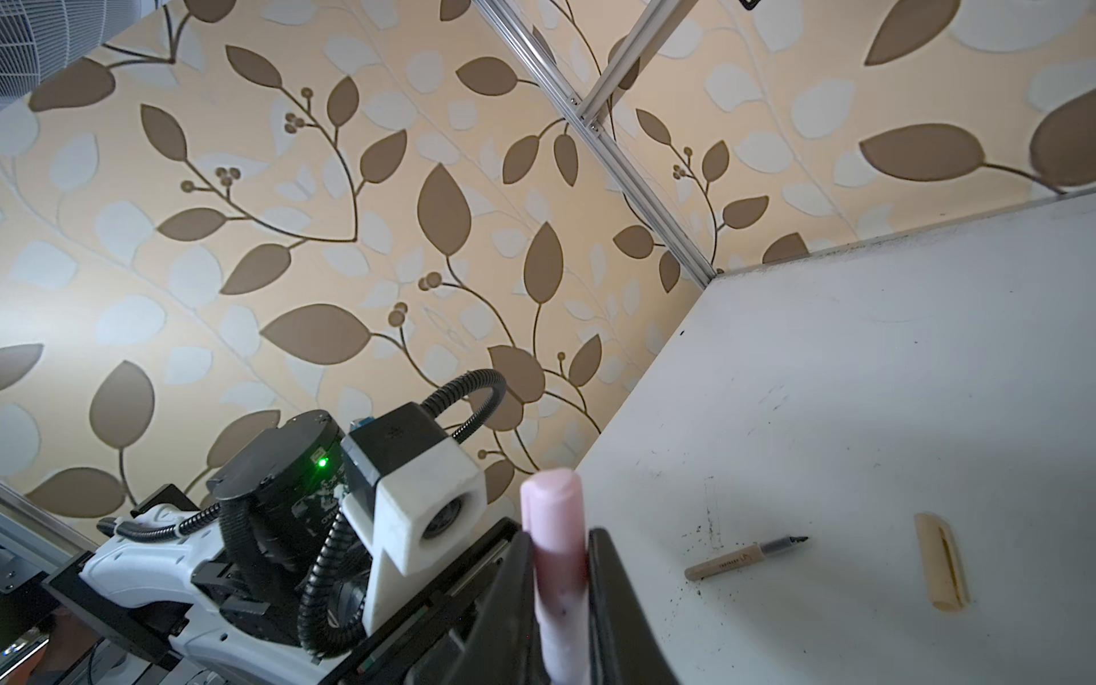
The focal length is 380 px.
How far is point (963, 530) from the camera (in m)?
0.263
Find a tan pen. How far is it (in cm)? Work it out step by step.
Position in the image: (751, 555)
Edge pixels: (686, 578), (804, 536)
Apparent span = √((804 − 686)² + (578 − 536)²) = 125 px
True span ≈ 11.7 cm
Distance = focal length × true span ÷ apparent span = 380 × 11.7 ÷ 125 = 35.6 cm
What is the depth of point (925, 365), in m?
0.360
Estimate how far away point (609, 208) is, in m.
0.824
